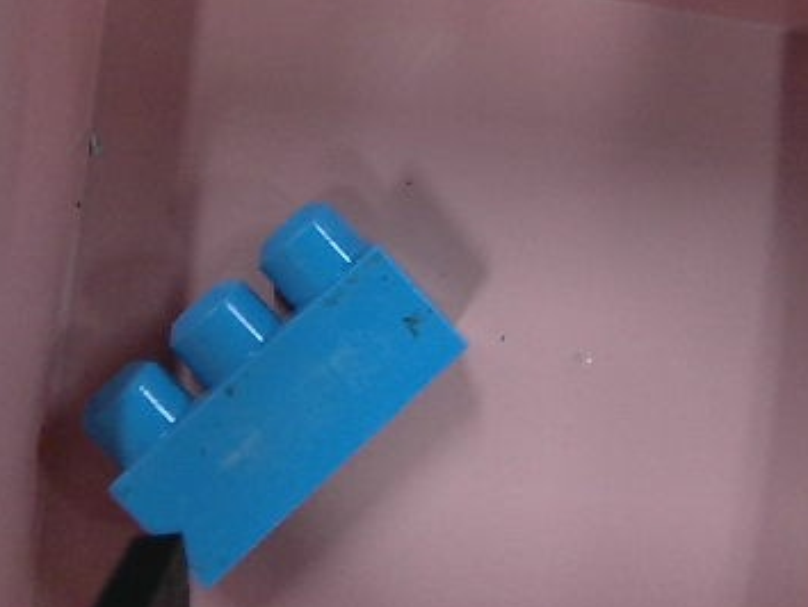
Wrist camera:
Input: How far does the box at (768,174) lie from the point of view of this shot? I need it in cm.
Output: It's roughly 36.7 cm from the lens.
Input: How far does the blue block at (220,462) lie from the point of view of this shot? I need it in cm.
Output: It's roughly 28.6 cm from the lens.
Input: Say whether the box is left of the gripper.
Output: No
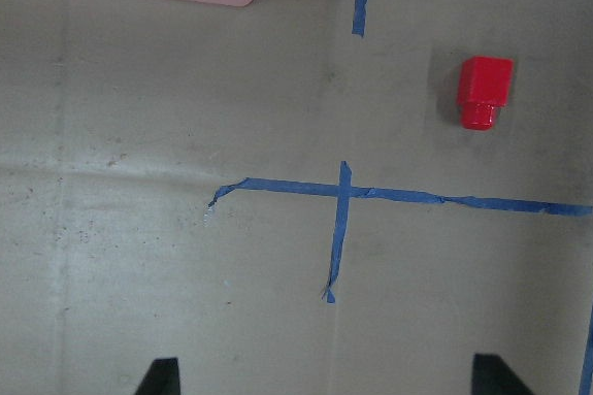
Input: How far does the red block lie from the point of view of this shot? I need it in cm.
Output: It's roughly 38.2 cm from the lens.
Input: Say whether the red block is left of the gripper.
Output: No
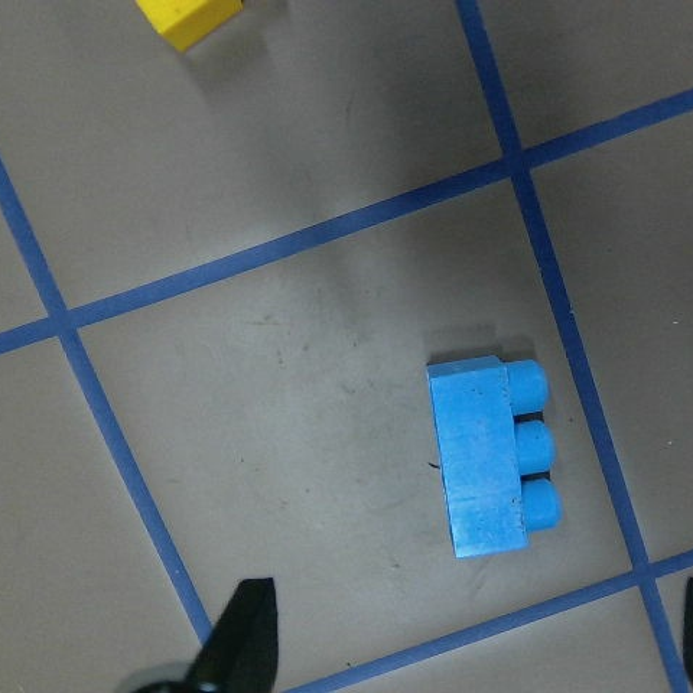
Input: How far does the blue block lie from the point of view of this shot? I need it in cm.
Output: It's roughly 32.2 cm from the lens.
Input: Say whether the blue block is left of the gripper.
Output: No
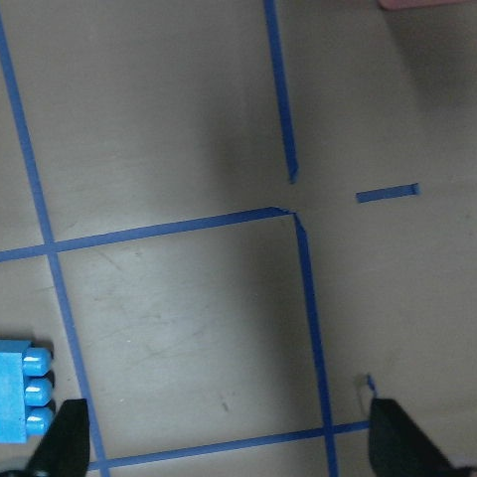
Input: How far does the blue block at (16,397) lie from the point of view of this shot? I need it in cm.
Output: It's roughly 43.7 cm from the lens.
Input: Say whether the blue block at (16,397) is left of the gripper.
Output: Yes
